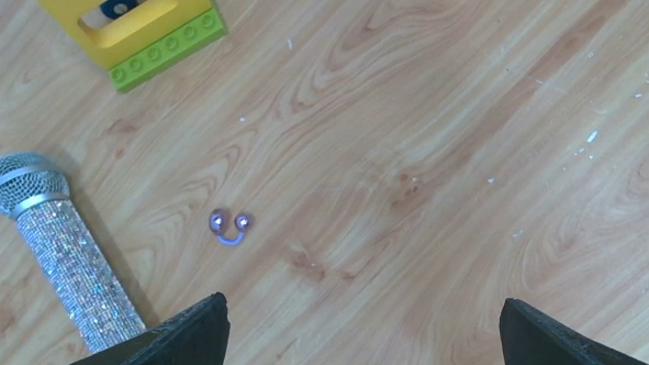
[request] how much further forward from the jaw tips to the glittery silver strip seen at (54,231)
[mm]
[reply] 137
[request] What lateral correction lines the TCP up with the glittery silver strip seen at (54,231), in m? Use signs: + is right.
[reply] -0.218
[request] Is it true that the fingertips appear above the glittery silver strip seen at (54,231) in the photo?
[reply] no
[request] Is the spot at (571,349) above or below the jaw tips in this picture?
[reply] below
